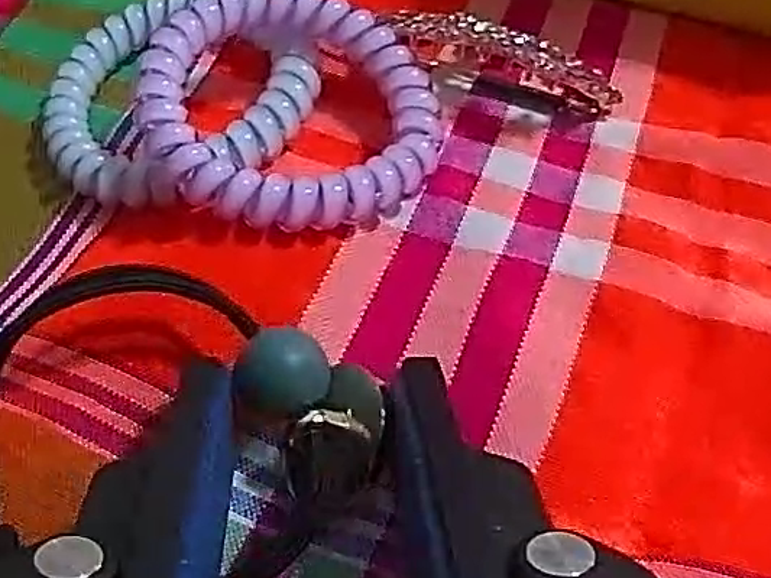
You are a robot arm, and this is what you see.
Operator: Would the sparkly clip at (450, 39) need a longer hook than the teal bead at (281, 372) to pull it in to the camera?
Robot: yes
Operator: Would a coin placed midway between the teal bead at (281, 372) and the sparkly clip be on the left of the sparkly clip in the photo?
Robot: yes
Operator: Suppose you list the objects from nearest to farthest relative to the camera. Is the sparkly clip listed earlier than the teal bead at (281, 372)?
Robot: no
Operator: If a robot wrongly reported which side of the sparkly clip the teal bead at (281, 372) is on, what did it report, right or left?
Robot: right
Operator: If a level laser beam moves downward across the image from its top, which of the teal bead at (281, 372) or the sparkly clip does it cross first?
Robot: the sparkly clip
